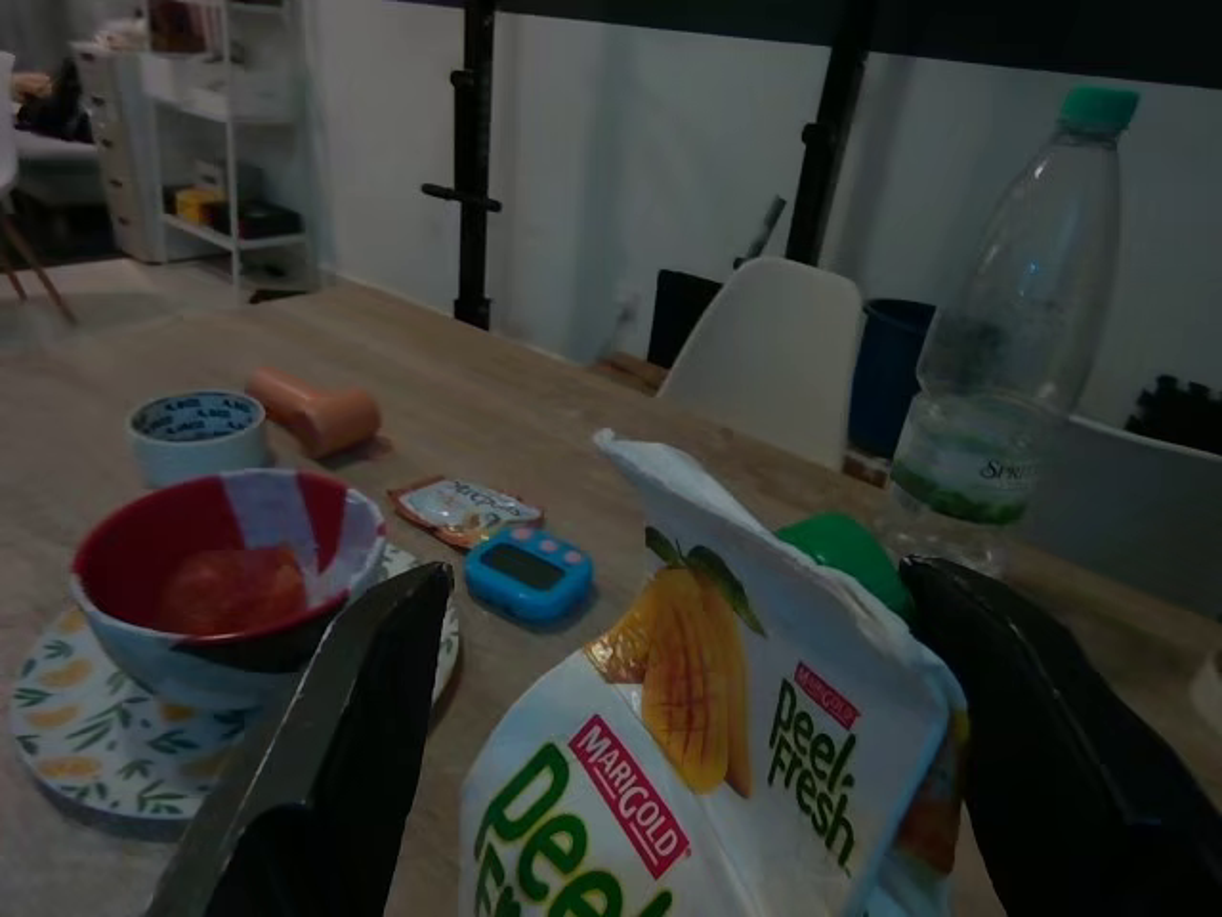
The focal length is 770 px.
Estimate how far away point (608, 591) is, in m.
0.457
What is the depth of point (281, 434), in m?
0.566
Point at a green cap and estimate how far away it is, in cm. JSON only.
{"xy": [1096, 109], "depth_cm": 35.7}
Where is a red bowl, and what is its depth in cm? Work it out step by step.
Location: (260, 507)
Opposite edges: (132, 674), (304, 472)
Apparent span = √((304 - 132)² + (674 - 472)²) = 265 px
Real span ≈ 12.4 cm
Distance = focal length × real span / apparent span = 770 × 12.4 / 265 = 36.0 cm
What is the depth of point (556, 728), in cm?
11.3
